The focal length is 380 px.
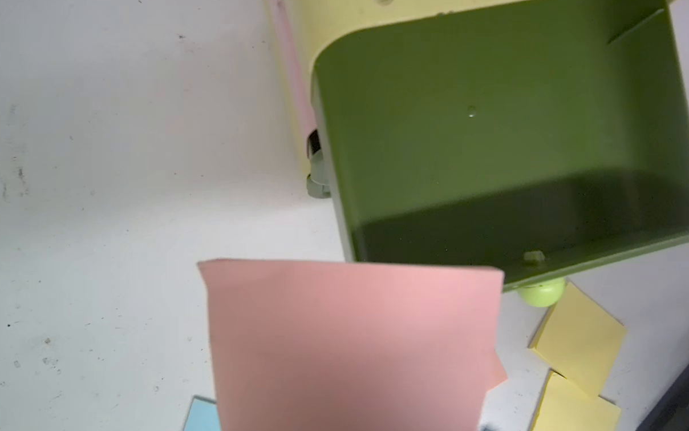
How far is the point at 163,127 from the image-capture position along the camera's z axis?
0.379 m

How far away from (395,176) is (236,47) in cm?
26.5

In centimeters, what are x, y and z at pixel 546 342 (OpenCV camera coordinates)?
(19.8, 11.7, 35.8)

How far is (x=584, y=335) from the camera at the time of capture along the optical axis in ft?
1.193

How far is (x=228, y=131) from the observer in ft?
1.259

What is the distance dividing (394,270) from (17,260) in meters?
0.389

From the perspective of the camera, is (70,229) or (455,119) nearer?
(455,119)

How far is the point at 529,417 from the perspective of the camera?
34.5cm

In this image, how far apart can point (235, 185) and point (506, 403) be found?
323 millimetres

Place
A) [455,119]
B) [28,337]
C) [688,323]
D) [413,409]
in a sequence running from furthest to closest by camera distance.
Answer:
[688,323], [28,337], [455,119], [413,409]

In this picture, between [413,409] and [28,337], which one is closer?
[413,409]

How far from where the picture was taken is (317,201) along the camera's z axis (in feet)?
1.229

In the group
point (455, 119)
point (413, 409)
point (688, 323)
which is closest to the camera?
point (413, 409)

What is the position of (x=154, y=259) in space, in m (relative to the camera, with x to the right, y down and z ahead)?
(-0.169, 0.038, 0.349)

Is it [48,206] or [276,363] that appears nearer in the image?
[276,363]

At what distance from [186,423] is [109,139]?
0.250 meters

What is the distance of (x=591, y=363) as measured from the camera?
0.357 metres

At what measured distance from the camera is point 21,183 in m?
0.355

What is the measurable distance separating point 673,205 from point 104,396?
1.419 feet

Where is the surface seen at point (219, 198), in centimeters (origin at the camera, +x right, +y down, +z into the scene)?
(-11.6, -1.3, 36.7)

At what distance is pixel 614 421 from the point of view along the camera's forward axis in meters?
0.346

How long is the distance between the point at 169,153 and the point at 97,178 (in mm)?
65

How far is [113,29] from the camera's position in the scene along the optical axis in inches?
15.64
